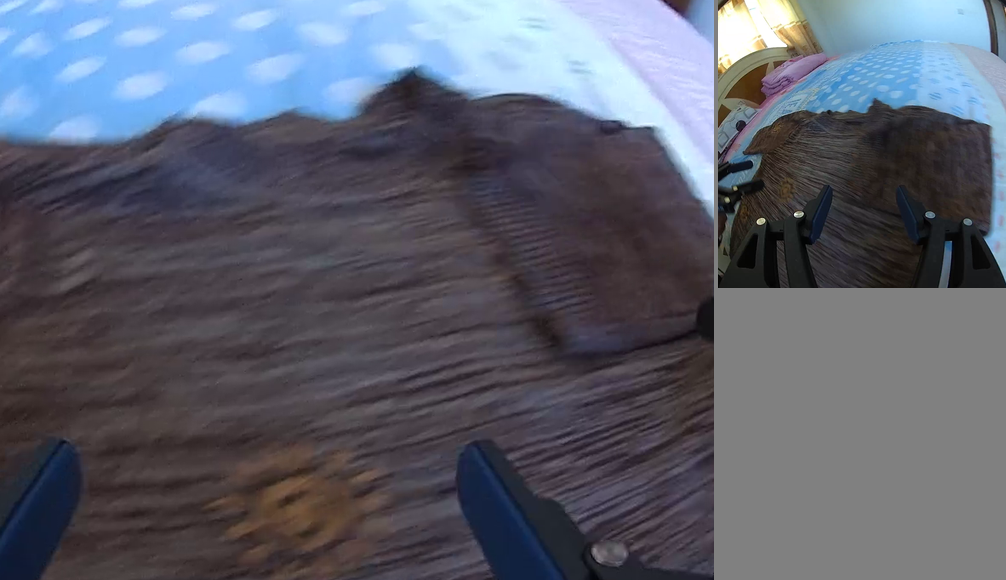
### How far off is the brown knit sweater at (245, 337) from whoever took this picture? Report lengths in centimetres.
Around 19.8cm

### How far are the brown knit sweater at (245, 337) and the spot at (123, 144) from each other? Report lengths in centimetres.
Around 12.2cm

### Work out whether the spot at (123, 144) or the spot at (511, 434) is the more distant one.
The spot at (123, 144)

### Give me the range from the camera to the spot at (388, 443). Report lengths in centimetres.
Around 18.1cm

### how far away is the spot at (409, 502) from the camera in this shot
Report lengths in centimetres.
Around 16.9cm

